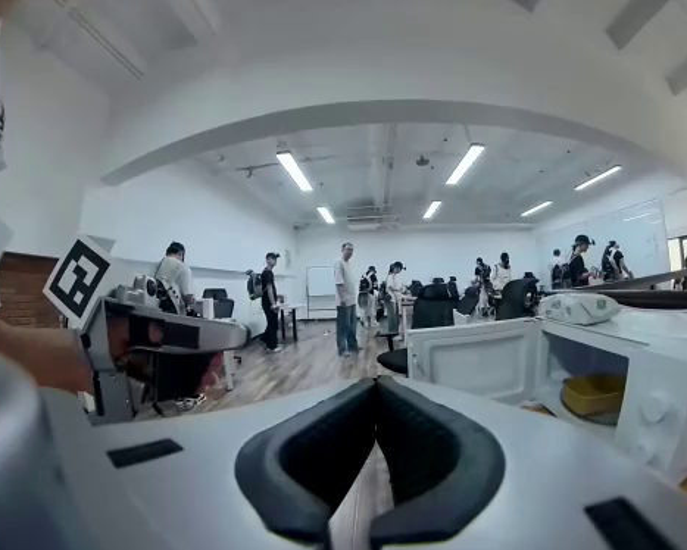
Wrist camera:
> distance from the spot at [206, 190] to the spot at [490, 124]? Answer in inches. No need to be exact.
Roughly 147 in in a straight line.
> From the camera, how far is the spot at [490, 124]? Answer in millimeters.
1119 mm, roughly.
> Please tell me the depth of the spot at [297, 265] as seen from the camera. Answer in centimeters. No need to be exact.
Roughly 528 cm from the viewpoint.
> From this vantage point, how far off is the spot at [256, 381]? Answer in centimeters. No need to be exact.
It's about 262 cm away.
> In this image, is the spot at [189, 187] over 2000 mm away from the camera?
yes
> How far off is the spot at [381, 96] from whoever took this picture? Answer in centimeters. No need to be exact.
Around 106 cm.
